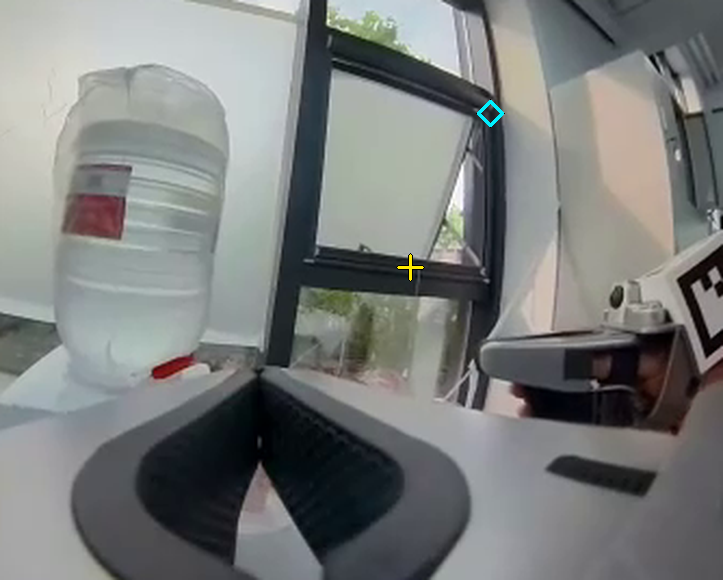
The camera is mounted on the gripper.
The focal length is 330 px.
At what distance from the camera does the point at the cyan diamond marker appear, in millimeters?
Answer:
1404 mm
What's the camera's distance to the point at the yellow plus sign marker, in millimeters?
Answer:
1218 mm
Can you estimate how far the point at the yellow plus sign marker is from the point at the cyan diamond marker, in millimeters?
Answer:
852 mm
